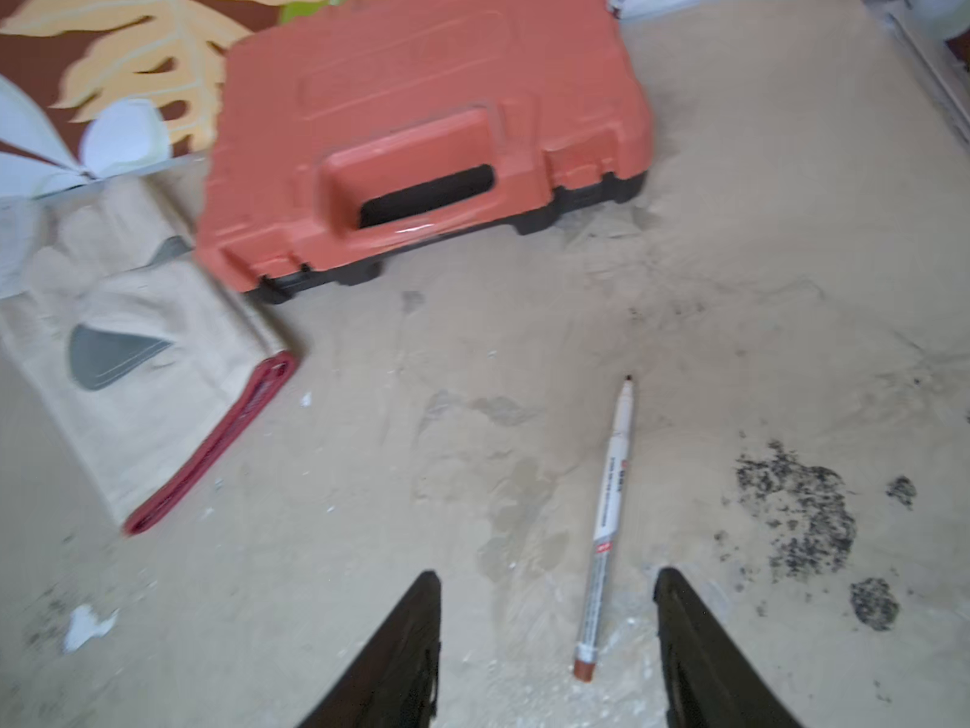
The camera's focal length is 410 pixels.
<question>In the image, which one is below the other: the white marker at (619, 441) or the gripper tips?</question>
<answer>the gripper tips</answer>
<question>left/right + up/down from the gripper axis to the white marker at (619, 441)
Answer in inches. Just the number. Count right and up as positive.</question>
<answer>1.5, -1.5</answer>
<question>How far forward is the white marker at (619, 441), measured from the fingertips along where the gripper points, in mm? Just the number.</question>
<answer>107</answer>
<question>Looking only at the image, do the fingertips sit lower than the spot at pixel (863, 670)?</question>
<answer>no</answer>
